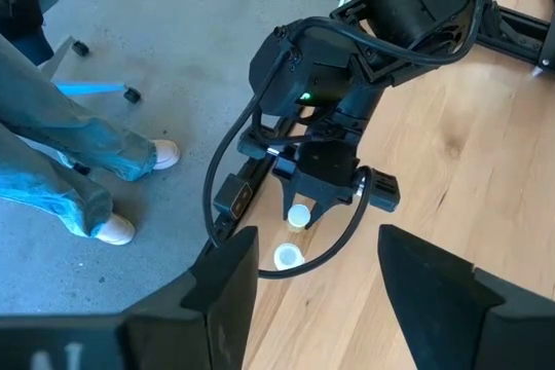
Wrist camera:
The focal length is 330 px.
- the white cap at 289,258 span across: 32 mm.
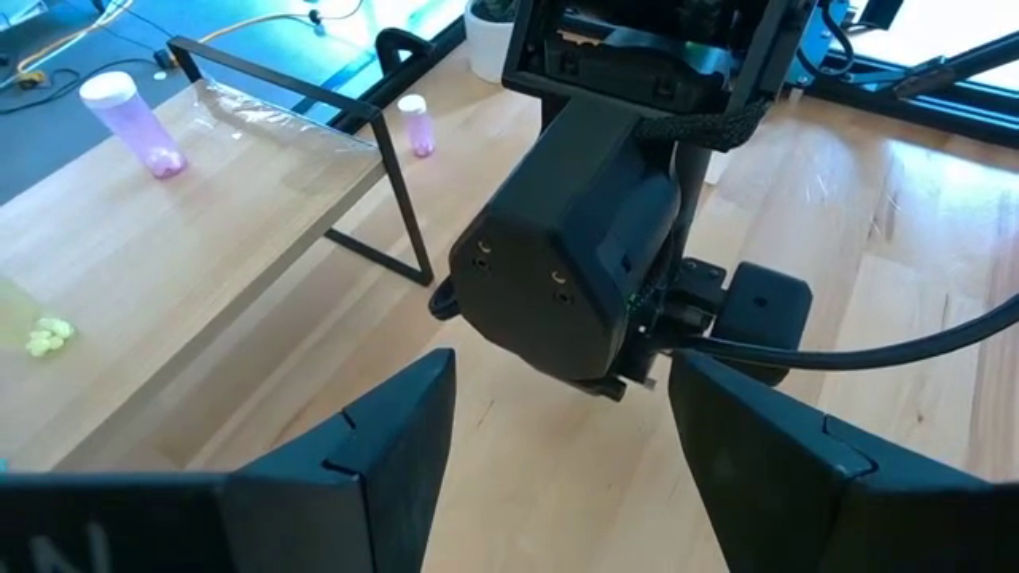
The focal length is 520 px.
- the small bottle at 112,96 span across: 25 mm.
